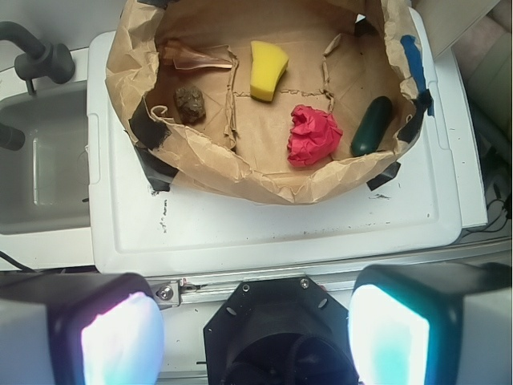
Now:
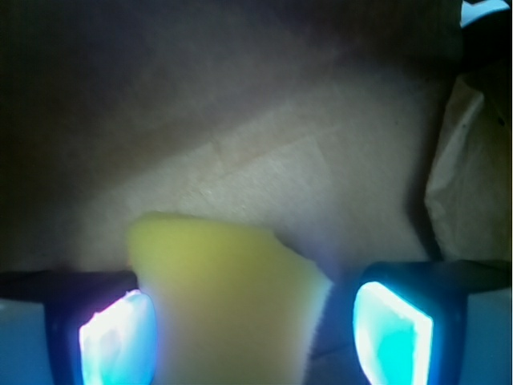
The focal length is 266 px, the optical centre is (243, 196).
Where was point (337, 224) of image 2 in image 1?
[302, 63]
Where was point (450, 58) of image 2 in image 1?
[350, 32]
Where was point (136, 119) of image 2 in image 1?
[260, 22]
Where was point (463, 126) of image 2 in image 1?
[334, 40]
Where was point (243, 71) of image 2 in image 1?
[290, 19]
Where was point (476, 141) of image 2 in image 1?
[348, 55]
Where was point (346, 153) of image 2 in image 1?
[310, 47]
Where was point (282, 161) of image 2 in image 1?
[293, 44]
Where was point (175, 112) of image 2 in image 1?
[270, 23]
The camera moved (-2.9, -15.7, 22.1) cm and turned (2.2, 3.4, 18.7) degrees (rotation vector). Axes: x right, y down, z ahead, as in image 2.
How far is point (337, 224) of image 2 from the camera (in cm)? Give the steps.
In image 1: (302, 63)
Lens distortion: small
Without the rotation = (302, 63) rotated by (-2.2, -3.4, -18.7) degrees = (242, 67)
Shift in y = 67 - 224 = -157 px
Pixels from centre = 67 - 196 = -129 px
Depth = (focal length × move down - pixels from centre × move ahead) / shift = (266 × (-15.7) - (-129) × 22.1) / (-157) = (-4176.2 - (-2850.9)) / (-157) = -1325.3 / (-157) = 8.4 cm
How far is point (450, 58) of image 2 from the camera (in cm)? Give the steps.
In image 1: (350, 32)
Lens distortion: too large to triangulate
Estimated depth ≈ 8.1 cm
